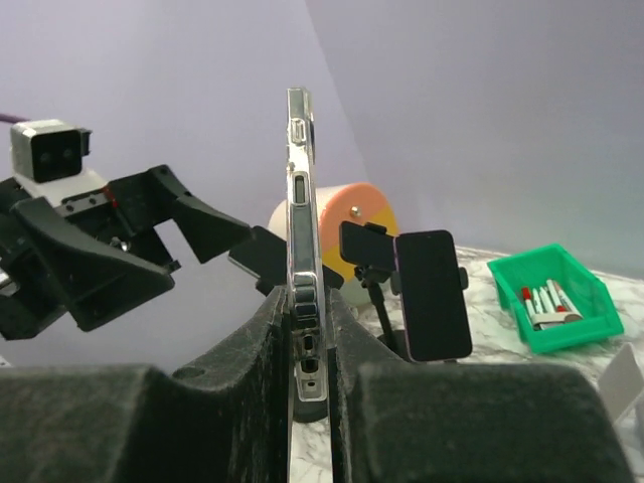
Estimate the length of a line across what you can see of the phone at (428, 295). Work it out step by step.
True span ≈ 7.1 cm
Edges: (400, 300), (462, 291)
Apparent span = √((462 - 400)² + (300 - 291)²) = 63 px
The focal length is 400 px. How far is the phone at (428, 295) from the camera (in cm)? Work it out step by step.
Distance = focal length · true span / apparent span = 400 · 7.1 / 63 = 45.1 cm
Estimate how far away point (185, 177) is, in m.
0.834
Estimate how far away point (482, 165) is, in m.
0.771
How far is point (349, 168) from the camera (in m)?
1.055
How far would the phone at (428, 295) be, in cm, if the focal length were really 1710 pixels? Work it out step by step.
Distance = focal length · true span / apparent span = 1710 · 7.1 / 63 = 192.7 cm
